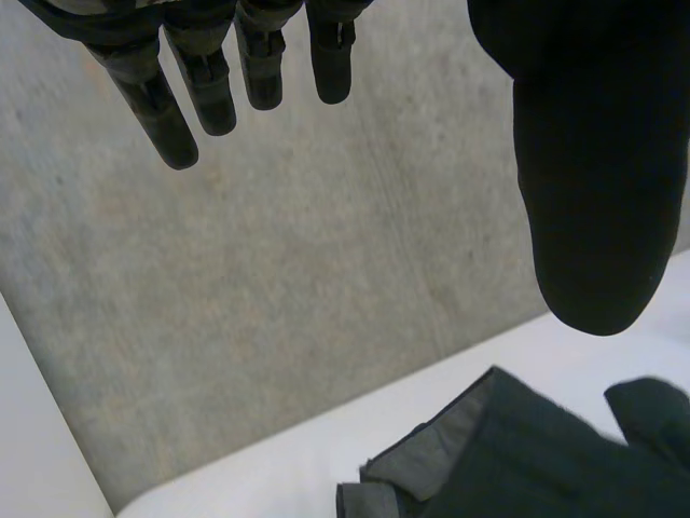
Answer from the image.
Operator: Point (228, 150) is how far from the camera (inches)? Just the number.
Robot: 24.2
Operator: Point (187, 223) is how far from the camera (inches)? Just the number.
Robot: 24.2
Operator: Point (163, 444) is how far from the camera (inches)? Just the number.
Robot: 25.3
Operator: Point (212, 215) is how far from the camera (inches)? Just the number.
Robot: 24.5
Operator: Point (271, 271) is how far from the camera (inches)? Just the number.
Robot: 25.5
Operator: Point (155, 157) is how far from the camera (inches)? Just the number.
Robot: 23.4
